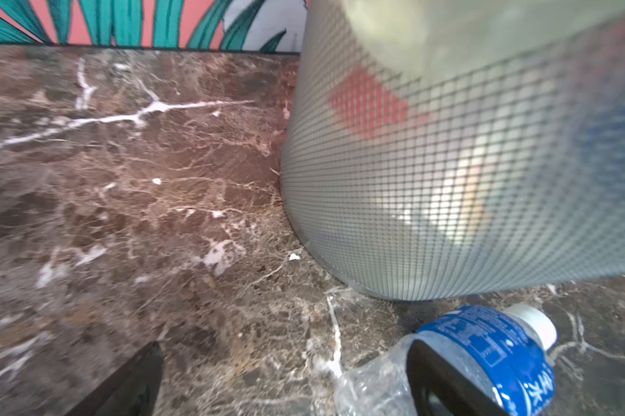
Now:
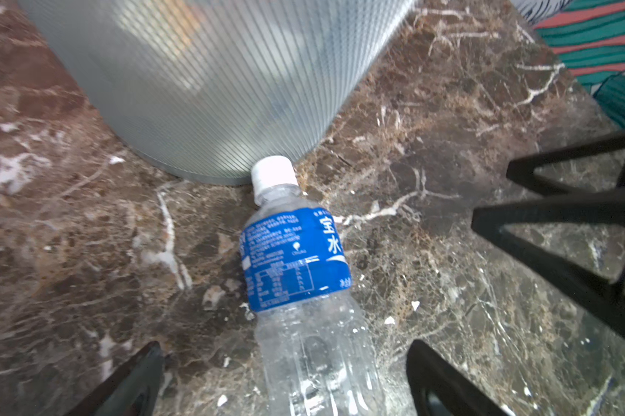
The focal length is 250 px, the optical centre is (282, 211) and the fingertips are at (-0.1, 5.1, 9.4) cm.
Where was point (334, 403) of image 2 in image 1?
out of view
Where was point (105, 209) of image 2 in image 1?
[285, 305]
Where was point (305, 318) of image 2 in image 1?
out of view
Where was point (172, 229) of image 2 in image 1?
[339, 338]
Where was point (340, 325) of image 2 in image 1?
out of view
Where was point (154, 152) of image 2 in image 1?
[337, 262]
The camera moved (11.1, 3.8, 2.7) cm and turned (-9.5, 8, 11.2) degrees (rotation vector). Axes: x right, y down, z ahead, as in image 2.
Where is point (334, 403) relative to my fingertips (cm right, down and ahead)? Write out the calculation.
Same point in image 1: out of view, so can't triangulate
Depth ≈ 11.8 cm
Right of the camera ≈ 2.5 cm
Down from the camera ≈ 8.5 cm
From the fingertips = (right, down, depth) − fingertips = (2.5, 8.5, 11.8) − (-0.1, 5.1, 9.4) = (2.6, 3.4, 2.4) cm
Between the fingers? no
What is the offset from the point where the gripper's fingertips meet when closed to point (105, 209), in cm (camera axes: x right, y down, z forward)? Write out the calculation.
Same point in image 1: (285, 305)
Lens distortion: small
Corrected for the turn = (285, 305) rotated by (9.5, -8, -11.2) degrees = (264, 262)
Disparity in x = 264 − 105 = 159 px
Pixels from centre = 264 − 282 = -18 px
Depth = (focal length × move right − pixels from centre × move ahead) ÷ disparity = (250 × 11.1 − (-18) × 2.7) ÷ 159 = (2775 − (-48.6)) ÷ 159 = 2823.6 ÷ 159 = 17.8 cm
Right of the camera = (x − centre x) × depth ÷ focal length = (105 − 282) × 17.8 ÷ 250 = -12.6 cm
Down from the camera = (y − centre y) × depth ÷ focal length = (209 − 211) × 17.8 ÷ 250 = -0.1 cm
From the fingertips = (right, down, depth) − fingertips = (-12.6, -0.1, 17.8) − (-0.1, 5.1, 9.4) = (-12.5, -5.2, 8.4) cm
Between the fingers? no
